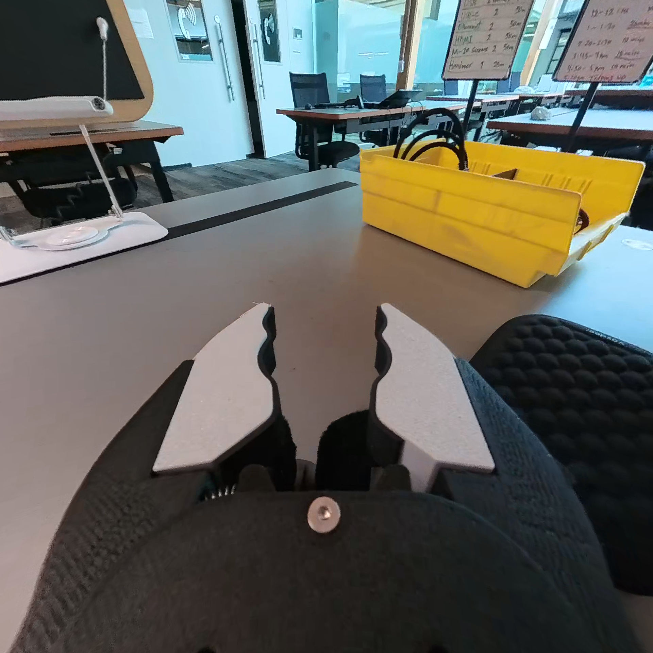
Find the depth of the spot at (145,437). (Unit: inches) 3
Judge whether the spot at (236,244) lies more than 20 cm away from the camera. Yes.
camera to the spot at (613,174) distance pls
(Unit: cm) 35
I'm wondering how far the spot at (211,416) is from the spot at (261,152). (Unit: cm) 566
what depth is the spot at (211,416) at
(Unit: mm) 72
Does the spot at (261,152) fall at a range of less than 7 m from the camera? Yes.
